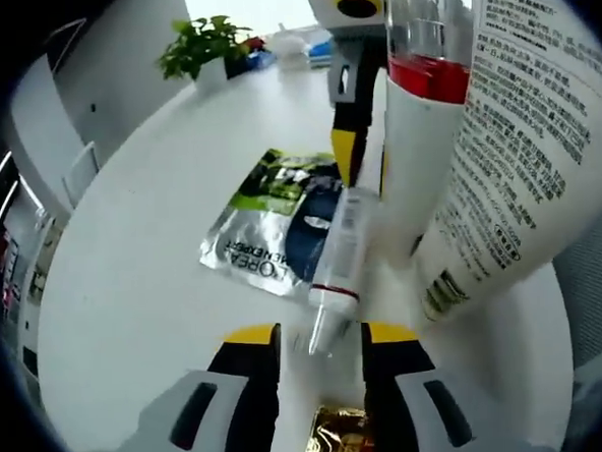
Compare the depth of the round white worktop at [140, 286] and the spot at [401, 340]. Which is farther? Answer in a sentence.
Measured from the camera, the farther of the round white worktop at [140, 286] and the spot at [401, 340] is the round white worktop at [140, 286].
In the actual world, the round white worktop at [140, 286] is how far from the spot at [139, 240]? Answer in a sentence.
The estimated distance from the spot at [139, 240] to the round white worktop at [140, 286] is 7.4 cm.
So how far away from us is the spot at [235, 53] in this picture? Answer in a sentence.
In camera coordinates, the spot at [235, 53] has a depth of 62.9 cm.
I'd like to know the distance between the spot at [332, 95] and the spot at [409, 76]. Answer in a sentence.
Measured point to point, the spot at [332, 95] and the spot at [409, 76] are 10.4 cm apart.
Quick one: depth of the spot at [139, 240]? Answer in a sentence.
The image puts the spot at [139, 240] at a depth of 22.7 cm.
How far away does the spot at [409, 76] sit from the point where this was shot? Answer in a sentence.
The image puts the spot at [409, 76] at a depth of 5.4 cm.
